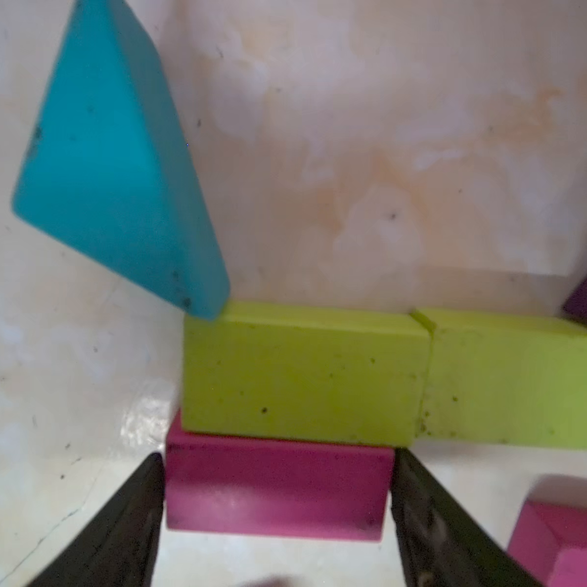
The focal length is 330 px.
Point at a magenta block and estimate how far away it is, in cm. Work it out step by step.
Pixel: (242, 485)
Edge pixels: (165, 470), (386, 504)
Span in the image = sqrt((386 - 165)^2 + (504 - 470)^2) = 224 px
Physical span ≈ 6.0 cm
Distance from the camera = focal length * physical span / span in the image = 330 * 6.0 / 224 = 8.8 cm
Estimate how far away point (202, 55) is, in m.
0.080
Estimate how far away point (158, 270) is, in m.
0.061
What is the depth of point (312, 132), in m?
0.083
